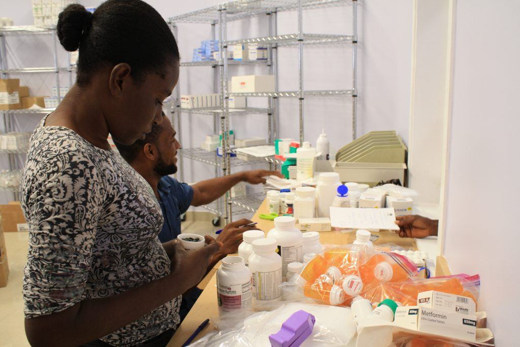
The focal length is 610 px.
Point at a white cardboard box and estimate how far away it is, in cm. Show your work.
Pixel: (436, 321)
Endpoints: (395, 314), (476, 328)
Apparent size = √((476 - 395)² + (328 - 314)²) = 82 px
Physical size ≈ 14.5 cm
Depth = focal length × physical size / apparent size = 610 × 14.5 / 82 = 107.9 cm
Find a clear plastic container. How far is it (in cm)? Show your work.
Pixel: (265, 272)
Endpoints: (263, 308), (265, 238)
Apparent size = √((265 - 263)² + (308 - 238)²) = 70 px
Physical size ≈ 14.8 cm
Depth = focal length × physical size / apparent size = 610 × 14.8 / 70 = 129.0 cm
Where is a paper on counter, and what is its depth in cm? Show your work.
Pixel: (363, 218)
Endpoints: (330, 217), (394, 220)
Apparent size = √((394 - 330)² + (220 - 217)²) = 64 px
Physical size ≈ 19.1 cm
Depth = focal length × physical size / apparent size = 610 × 19.1 / 64 = 182.0 cm
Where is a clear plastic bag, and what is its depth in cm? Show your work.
Pixel: (372, 279)
Endpoints: (301, 274), (479, 285)
Apparent size = √((479 - 301)² + (285 - 274)²) = 178 px
Physical size ≈ 37.5 cm
Depth = focal length × physical size / apparent size = 610 × 37.5 / 178 = 128.5 cm
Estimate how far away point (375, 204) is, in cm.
190.2
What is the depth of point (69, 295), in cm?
104.4
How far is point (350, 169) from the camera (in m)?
2.327
